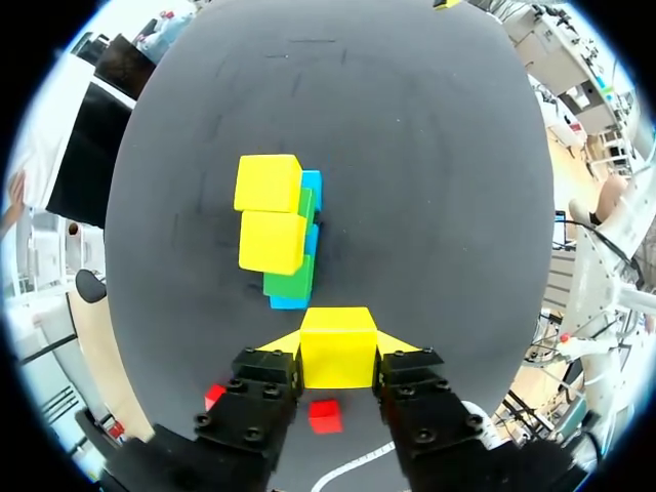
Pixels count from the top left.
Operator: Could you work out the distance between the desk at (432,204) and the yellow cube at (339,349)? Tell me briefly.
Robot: Just about 16.6 centimetres.
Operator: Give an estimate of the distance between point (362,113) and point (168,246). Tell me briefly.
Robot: Close to 25.5 centimetres.
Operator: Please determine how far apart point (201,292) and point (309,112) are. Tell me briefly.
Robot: The distance is about 21.8 centimetres.
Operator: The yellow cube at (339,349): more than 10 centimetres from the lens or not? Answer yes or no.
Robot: no
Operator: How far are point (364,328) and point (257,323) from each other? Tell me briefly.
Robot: Best guess: 15.0 centimetres.
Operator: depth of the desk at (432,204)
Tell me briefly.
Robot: Its depth is about 19.3 centimetres.
